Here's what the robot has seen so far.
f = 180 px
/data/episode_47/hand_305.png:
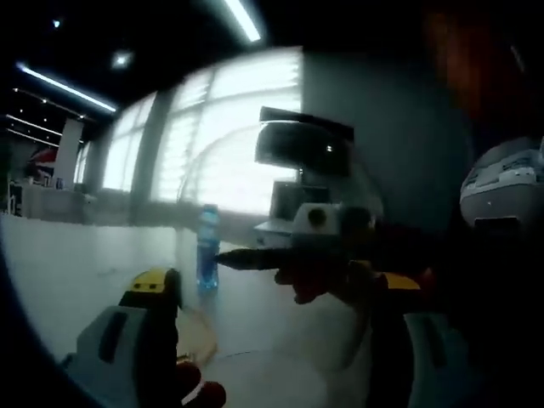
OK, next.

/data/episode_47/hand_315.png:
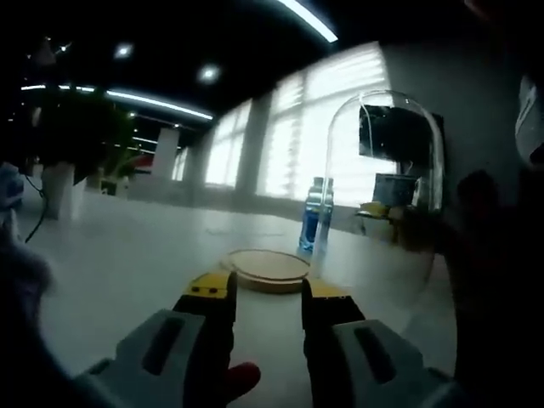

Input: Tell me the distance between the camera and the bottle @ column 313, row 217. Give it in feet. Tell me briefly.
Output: About 1.6 feet.
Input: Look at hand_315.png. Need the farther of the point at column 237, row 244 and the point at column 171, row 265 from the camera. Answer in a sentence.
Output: The point at column 237, row 244 sits farther back.
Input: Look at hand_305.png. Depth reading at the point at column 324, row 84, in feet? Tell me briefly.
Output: Depth: 4.2 feet.
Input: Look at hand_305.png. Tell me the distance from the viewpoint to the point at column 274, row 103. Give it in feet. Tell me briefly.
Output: About 4.6 feet.
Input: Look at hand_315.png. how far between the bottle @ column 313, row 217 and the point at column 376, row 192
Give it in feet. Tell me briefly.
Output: About 2.5 feet, straight-line.
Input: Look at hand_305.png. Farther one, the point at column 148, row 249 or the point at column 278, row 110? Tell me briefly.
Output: Looks like the point at column 278, row 110.
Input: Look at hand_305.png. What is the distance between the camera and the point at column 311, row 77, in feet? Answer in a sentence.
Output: The depth is 4.4 feet.
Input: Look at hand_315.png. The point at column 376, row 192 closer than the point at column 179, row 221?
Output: no
